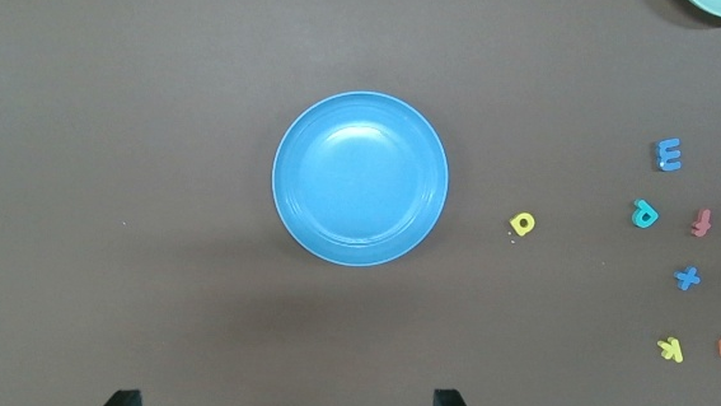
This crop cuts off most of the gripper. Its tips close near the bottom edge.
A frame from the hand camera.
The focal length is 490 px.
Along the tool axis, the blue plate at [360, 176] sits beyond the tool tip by 41.4 cm.
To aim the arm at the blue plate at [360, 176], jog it 5.6 cm right and 7.0 cm up.
